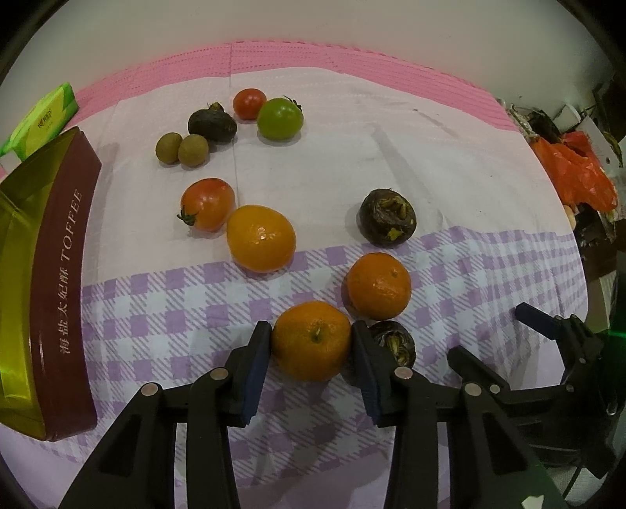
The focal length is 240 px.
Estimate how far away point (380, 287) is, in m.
0.119
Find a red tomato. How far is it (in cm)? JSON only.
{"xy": [207, 202], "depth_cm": 12.3}
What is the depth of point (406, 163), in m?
0.193
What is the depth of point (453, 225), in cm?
16.5
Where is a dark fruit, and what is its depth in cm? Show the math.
Location: (387, 221)
Edges: (365, 198), (407, 239)
Size in pixels = √((407 - 365)² + (239 - 198)²) = 59 px
Actual size ≈ 3.9 cm
Distance = focal length × actual size / size in pixels = 240 × 3.9 / 59 = 15.9 cm
